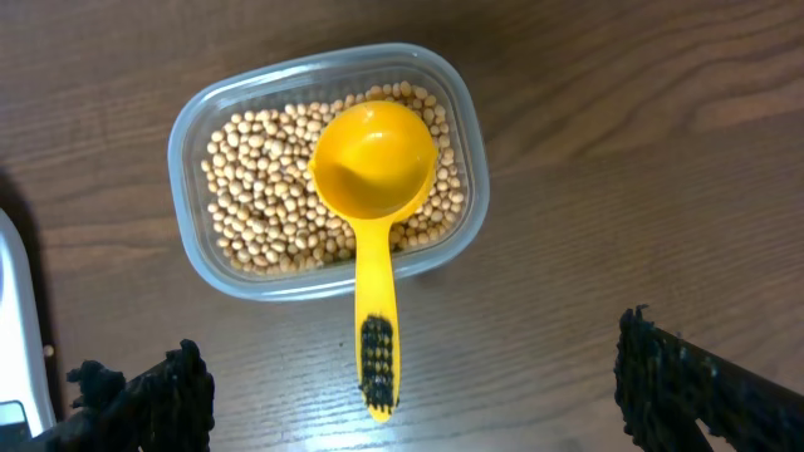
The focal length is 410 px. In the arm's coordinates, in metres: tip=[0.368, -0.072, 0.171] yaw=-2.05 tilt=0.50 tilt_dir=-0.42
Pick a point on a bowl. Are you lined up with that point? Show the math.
Bowl: at (319, 77)
Where the gripper would land: (407, 293)
Offset right in the image ≈ -0.047 m
Offset up in the image ≈ 0.120 m
Image right, in the arm's axes = (cos(yaw), sin(yaw)) = (cos(-2.05), sin(-2.05)) = (-0.461, -0.887)
Image up, in the arm's axes = (-sin(yaw), cos(yaw)) = (0.887, -0.461)
Move = offset right * image right + offset up * image up = -0.047 * (-0.461, -0.887) + 0.120 * (0.887, -0.461) = (0.128, -0.014) m
Target = tip + move = (0.368, -0.072) + (0.128, -0.014) = (0.496, -0.086) m
Distance to move = sqrt(0.128^2 + (-0.014)^2) = 0.129 m
Lined up (within 0.02 m)? 0.129 >= 0.02, so no
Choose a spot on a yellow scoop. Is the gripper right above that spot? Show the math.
Yellow scoop: at (372, 162)
Where the gripper would land: (407, 293)
Offset right in the image ≈ -0.018 m
Offset up in the image ≈ 0.076 m
Image right, in the arm's axes = (cos(yaw), sin(yaw)) = (cos(-2.05), sin(-2.05)) = (-0.461, -0.887)
Image up, in the arm's axes = (-sin(yaw), cos(yaw)) = (0.887, -0.461)
Move = offset right * image right + offset up * image up = -0.018 * (-0.461, -0.887) + 0.076 * (0.887, -0.461) = (0.076, -0.019) m
Target = tip + move = (0.368, -0.072) + (0.076, -0.019) = (0.444, -0.091) m
Distance to move = sqrt(0.076^2 + (-0.019)^2) = 0.078 m
Lined up (within 0.02 m)? 0.078 >= 0.02, so no
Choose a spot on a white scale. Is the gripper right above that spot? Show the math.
White scale: at (27, 408)
Where the gripper would land: (407, 293)
Offset right in the image ≈ -0.248 m
Offset up in the image ≈ -0.077 m
Image right, in the arm's axes = (cos(yaw), sin(yaw)) = (cos(-2.05), sin(-2.05)) = (-0.461, -0.887)
Image up, in the arm's axes = (-sin(yaw), cos(yaw)) = (0.887, -0.461)
Move = offset right * image right + offset up * image up = -0.248 * (-0.461, -0.887) + (-0.077) * (0.887, -0.461) = (0.046, 0.255) m
Target = tip + move = (0.368, -0.072) + (0.046, 0.255) = (0.414, 0.183) m
Distance to move = sqrt(0.046^2 + 0.255^2) = 0.259 m
Lined up (within 0.02 m)? 0.259 >= 0.02, so no
